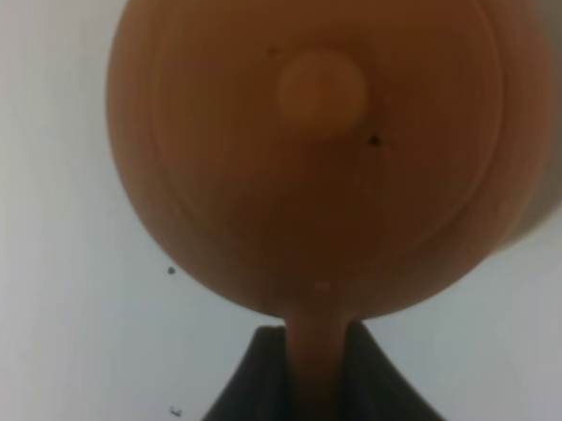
Query: Has the spot at pixel <94, 50> got more than 100 mm of space between it and the camera?
Result: Yep
Query: Is the spot at pixel <518, 406> more remote from the camera than the spot at pixel <365, 411>?
Result: Yep
Query: How much distance lies between the spot at pixel <94, 50> and the spot at pixel <518, 406>, point to point? Tell me briefly.
Result: 167 mm
Query: Would you say the spot at pixel <547, 222> lies more than 300 mm from where the camera is?
Result: Nope
